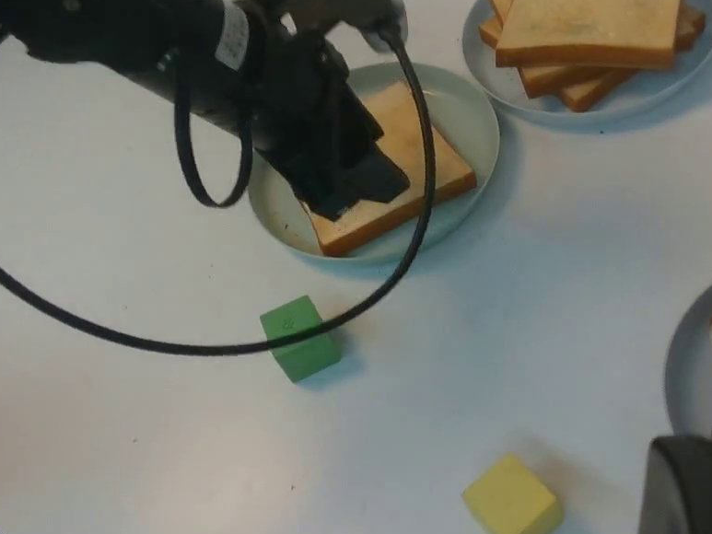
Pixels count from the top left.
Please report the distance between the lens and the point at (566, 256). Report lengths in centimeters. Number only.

52.9

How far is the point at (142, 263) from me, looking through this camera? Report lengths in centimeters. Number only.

62.9

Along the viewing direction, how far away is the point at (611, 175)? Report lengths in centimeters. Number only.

55.7

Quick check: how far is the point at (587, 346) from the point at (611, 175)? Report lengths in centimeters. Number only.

13.1

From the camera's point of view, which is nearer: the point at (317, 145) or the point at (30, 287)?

point at (317, 145)

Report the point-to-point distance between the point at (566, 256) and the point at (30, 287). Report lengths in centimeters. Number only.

40.1

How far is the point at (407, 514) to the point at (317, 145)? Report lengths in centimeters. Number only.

21.1

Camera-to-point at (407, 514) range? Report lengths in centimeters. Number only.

46.1

